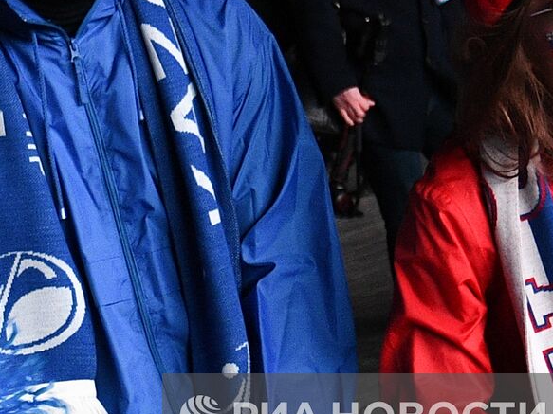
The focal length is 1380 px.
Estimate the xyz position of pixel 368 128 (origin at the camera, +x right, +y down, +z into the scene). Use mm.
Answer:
(364, -313, 5524)

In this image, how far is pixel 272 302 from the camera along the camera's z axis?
87.8 inches

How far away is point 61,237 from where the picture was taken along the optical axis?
2188mm

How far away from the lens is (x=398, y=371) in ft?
7.14

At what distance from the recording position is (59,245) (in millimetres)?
2182

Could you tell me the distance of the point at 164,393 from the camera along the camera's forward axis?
2.24 meters

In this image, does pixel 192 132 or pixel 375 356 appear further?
pixel 375 356

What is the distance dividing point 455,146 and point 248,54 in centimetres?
38

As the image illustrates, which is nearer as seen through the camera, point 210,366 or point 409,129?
point 210,366

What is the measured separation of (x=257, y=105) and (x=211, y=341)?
1.36ft

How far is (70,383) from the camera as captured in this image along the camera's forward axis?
213 centimetres

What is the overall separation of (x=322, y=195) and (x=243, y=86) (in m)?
0.23

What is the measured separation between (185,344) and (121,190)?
27 cm

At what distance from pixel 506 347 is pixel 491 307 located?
0.07 metres

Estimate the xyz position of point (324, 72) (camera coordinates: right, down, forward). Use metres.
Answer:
(0.19, -0.54, 5.57)

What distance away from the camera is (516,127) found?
87.7 inches

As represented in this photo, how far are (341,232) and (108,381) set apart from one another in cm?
660

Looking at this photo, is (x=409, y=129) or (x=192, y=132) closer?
(x=192, y=132)

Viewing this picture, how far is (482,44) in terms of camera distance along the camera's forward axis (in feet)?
7.59

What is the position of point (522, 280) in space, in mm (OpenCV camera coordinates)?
(370, 111, 2142)

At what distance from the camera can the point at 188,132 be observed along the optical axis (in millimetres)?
2196
